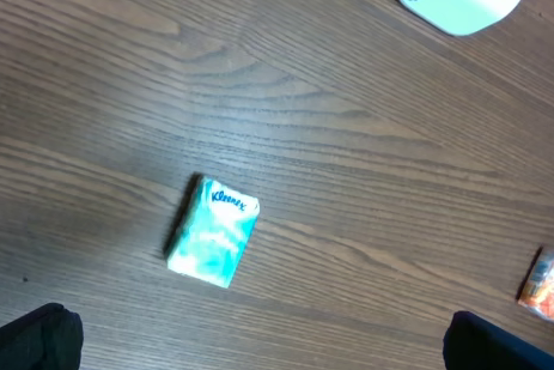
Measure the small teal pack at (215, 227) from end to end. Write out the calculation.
Physical size ~ 7.3 cm
Edge pixels: (195, 277), (232, 189)
Apparent size = sqrt((232 - 195)**2 + (277 - 189)**2) = 95 px
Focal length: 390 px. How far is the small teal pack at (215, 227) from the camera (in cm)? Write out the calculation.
Distance from the camera = focal length * physical size / apparent size = 390 * 7.3 / 95 = 30.0 cm
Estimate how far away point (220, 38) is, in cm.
31.2
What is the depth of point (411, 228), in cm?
39.5
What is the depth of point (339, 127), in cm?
35.6
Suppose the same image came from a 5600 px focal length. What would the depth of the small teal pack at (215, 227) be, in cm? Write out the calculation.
Distance from the camera = focal length * physical size / apparent size = 5600 * 7.3 / 95 = 430.3 cm
